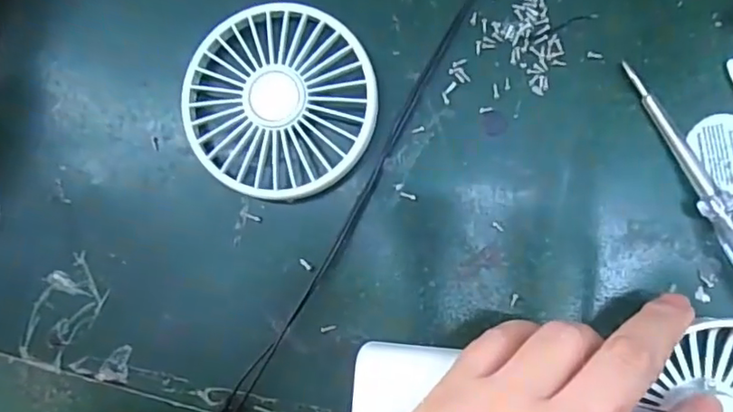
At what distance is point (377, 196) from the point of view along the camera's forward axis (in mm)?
261

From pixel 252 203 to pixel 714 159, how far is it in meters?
0.20

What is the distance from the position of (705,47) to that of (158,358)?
280 millimetres

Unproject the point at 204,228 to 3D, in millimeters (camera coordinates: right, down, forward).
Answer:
(-75, 11, 269)

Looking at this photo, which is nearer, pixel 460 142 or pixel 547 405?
pixel 547 405

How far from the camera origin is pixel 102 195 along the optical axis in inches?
10.89

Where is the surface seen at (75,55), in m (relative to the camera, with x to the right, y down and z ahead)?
(-0.146, -0.075, 0.288)

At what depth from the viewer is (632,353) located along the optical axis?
192mm

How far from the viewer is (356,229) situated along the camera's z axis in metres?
0.26

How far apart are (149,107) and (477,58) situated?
158mm

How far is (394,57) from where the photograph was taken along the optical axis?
26.4cm

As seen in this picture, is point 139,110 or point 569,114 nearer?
point 569,114

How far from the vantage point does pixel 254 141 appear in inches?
10.15

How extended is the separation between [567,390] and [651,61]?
0.15 meters

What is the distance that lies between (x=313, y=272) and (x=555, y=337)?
0.11 metres

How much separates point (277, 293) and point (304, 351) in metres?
0.03

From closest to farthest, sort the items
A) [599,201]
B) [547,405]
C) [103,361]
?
[547,405] < [599,201] < [103,361]

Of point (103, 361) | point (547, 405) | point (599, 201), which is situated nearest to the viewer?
point (547, 405)

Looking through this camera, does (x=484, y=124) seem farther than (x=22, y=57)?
No

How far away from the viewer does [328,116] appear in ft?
0.84

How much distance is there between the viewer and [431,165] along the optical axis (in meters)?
0.26

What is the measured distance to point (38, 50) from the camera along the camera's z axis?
0.957 feet

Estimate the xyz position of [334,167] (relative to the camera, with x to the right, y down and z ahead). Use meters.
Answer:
(-0.014, -0.017, 0.254)
